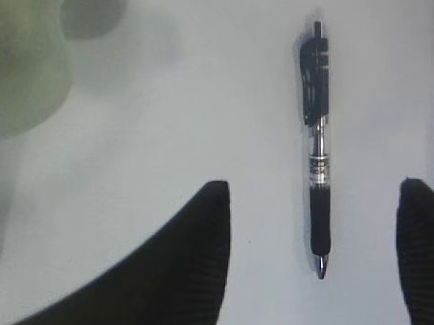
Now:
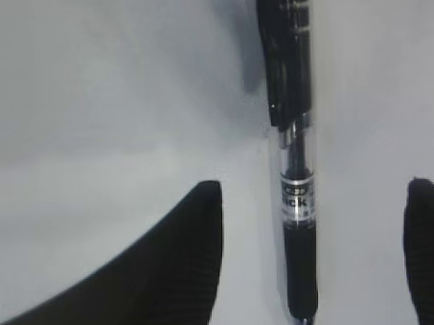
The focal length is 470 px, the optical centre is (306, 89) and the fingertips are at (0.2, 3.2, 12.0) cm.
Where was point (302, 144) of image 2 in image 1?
[323, 134]
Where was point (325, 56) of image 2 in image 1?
[337, 85]
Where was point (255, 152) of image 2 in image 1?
[292, 142]
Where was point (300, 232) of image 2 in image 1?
[320, 192]
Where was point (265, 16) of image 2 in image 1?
[304, 60]
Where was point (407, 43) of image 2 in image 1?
[384, 79]
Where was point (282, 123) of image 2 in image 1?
[311, 122]
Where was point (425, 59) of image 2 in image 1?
[395, 88]
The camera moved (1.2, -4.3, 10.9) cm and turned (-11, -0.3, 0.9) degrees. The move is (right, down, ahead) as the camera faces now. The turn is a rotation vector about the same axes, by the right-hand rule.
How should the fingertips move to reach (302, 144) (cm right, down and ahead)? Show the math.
Same point in image 1: (323, 134)
Lens distortion: small
Without the rotation = (323, 134) rotated by (11, 0.3, -0.9) degrees = (325, 43)
Disparity in y = 43 − 144 = -101 px
Pixels from centre = 43 − 89 = -46 px
Depth = (focal length × move down − pixels from centre × move ahead) / disparity = (470 × (-4.3) − (-46) × 10.9) / (-101) = (-2021 − (-501.4)) / (-101) = -1519.6 / (-101) = 15.0 cm
Right of the camera = (x − centre x) × depth / focal length = (302 − 306) × 15.0 / 470 = -0.1 cm
Down from the camera = (y − centre y) × depth / focal length = (144 − 89) × 15.0 / 470 = 1.8 cm
Offset = (right, down, depth) − fingertips = (-0.1, 1.8, 15.0) − (0.2, 3.2, 12.0) = (-0.3, -1.4, 3.0) cm
Is that point where the fingertips would close? no
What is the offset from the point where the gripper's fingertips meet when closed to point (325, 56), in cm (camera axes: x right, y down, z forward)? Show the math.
Same point in image 1: (337, 85)
Lens distortion: small
Without the rotation = (337, 85) rotated by (11, 0.3, -0.9) degrees = (339, -7)
Disparity in y = -7 − 56 = -63 px
Pixels from centre = -7 − 89 = -96 px
Depth = (focal length × move down − pixels from centre × move ahead) / disparity = (470 × (-4.3) − (-96) × 10.9) / (-63) = (-2021 − (-1046.4)) / (-63) = -974.6 / (-63) = 15.5 cm
Right of the camera = (x − centre x) × depth / focal length = (325 − 306) × 15.5 / 470 = 0.6 cm
Down from the camera = (y − centre y) × depth / focal length = (56 − 89) × 15.5 / 470 = -1.1 cm
Offset = (right, down, depth) − fingertips = (0.6, -1.1, 15.5) − (0.2, 3.2, 12.0) = (0.4, -4.3, 3.5) cm
Is that point where the fingertips would close? no
